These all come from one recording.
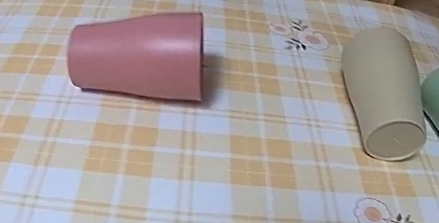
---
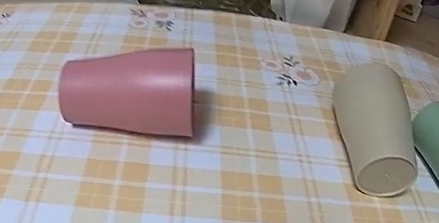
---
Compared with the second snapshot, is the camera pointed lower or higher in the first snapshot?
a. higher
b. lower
b.
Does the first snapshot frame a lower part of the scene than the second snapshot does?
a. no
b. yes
b.
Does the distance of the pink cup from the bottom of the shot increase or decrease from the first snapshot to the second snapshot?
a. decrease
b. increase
a.
